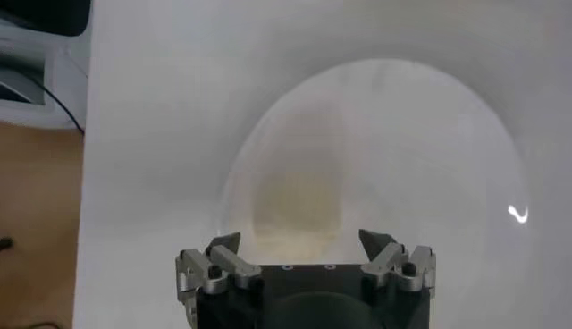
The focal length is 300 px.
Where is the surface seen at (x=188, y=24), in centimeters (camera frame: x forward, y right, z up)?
(25.9, -8.8, 12.8)

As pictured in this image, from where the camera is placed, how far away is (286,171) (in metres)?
0.28

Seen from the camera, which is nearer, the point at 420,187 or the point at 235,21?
the point at 235,21

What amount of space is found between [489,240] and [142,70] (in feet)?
1.26

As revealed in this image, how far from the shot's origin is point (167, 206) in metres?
0.26

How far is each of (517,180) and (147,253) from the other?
0.38 m

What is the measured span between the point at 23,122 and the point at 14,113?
0.03 m

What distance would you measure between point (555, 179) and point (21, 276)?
1.36 m

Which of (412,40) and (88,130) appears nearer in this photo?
(88,130)

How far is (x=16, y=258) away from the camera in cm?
93.6

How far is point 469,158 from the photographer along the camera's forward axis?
0.30 m

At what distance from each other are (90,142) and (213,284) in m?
0.19

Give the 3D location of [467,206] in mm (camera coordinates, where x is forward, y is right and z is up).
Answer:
(307, 189, -39)

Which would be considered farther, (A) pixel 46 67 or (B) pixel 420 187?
(A) pixel 46 67

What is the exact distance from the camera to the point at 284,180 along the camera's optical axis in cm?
27.6

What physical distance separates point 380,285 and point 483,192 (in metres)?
0.23

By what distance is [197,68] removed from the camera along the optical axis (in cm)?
26.1

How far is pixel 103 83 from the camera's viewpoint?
9.82 inches

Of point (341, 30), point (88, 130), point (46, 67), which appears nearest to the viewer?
point (88, 130)

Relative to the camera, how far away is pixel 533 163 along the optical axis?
324 millimetres

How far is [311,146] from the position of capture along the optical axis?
10.94 inches

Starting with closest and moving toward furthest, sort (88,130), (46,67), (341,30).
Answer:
(88,130)
(341,30)
(46,67)

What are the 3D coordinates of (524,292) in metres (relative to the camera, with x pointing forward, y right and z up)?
(0.329, 0.267, -0.139)
